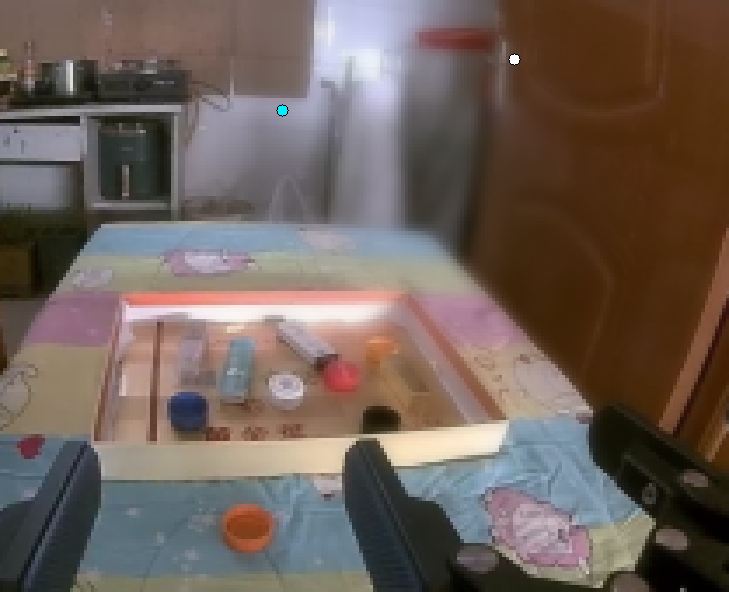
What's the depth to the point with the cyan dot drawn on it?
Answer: 87.6 inches
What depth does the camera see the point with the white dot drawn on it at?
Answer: 46.1 inches
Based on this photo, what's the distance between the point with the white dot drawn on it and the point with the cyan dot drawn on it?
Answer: 50.7 inches
